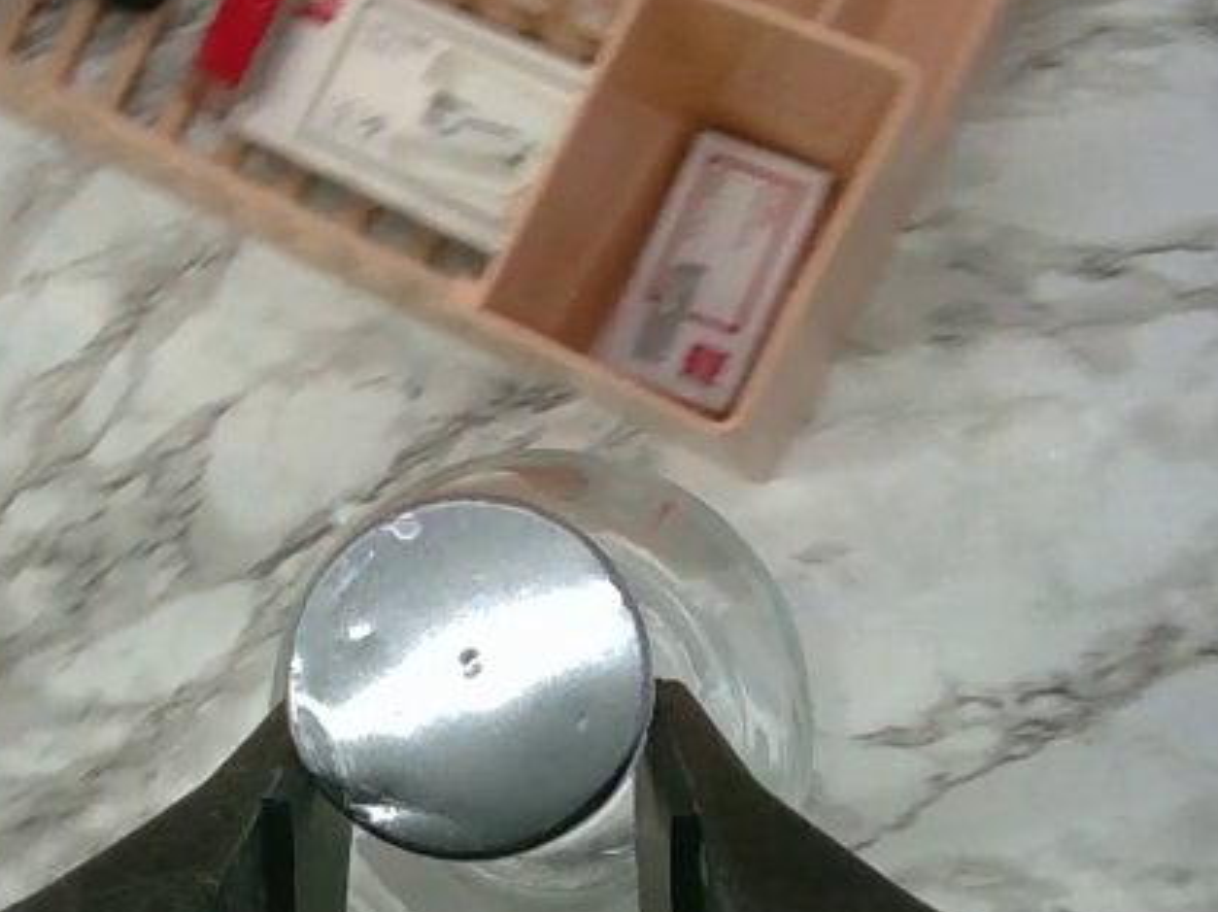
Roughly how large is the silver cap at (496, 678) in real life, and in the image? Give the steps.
Physical size ≈ 3.2 cm
Edge pixels: (287, 678), (651, 678)
Apparent size = 651 - 287 = 364 px
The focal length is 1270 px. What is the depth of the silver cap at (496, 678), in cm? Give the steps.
Distance from the camera = focal length * physical size / apparent size = 1270 * 3.2 / 364 = 11.2 cm
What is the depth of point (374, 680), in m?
0.112
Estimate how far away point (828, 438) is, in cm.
33.9
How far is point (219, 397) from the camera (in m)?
0.385
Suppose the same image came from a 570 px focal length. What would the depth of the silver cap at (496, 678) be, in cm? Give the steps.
Distance from the camera = focal length * physical size / apparent size = 570 * 3.2 / 364 = 5.0 cm
